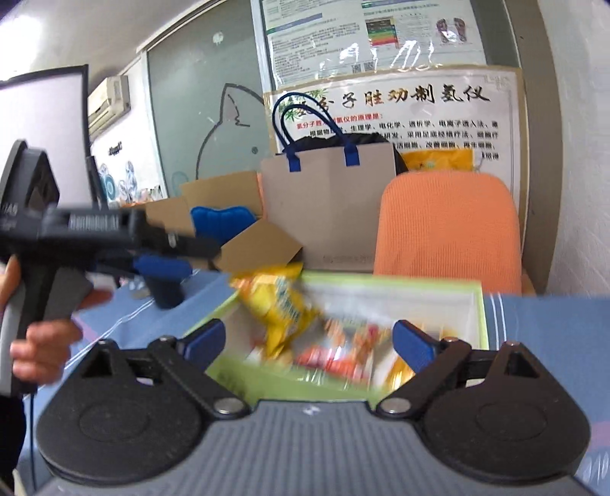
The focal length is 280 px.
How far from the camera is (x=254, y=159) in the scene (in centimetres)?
121.8

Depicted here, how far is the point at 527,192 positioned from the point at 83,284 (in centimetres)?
113.1

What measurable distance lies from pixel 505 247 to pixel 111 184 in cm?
253.0

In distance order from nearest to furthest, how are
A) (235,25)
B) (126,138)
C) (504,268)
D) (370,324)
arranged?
(370,324)
(504,268)
(235,25)
(126,138)

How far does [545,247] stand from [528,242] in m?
0.078

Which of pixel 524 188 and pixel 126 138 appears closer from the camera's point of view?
pixel 524 188

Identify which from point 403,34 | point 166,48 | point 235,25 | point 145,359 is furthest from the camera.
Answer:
point 166,48

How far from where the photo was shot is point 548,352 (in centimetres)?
24.6

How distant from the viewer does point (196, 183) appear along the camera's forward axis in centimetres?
95.1

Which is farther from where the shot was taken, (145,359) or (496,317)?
(496,317)

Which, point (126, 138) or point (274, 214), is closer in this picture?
point (274, 214)

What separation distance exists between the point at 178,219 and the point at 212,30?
1094 millimetres

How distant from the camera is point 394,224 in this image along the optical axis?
26.16 inches

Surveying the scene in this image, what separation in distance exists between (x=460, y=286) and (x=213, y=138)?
1330 mm

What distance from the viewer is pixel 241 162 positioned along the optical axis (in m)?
1.256

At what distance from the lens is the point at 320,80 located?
0.913 meters

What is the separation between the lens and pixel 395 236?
66.5 centimetres

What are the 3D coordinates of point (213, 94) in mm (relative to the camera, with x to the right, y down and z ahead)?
(-493, -774, 1155)

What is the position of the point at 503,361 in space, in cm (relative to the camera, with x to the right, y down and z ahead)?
(5.8, 3.3, 6.9)

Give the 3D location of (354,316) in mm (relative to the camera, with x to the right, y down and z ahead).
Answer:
(48, 76, 347)

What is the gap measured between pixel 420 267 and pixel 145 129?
1737 mm

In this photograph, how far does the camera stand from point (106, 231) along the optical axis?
0.130 meters

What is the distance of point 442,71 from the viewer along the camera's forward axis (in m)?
0.722
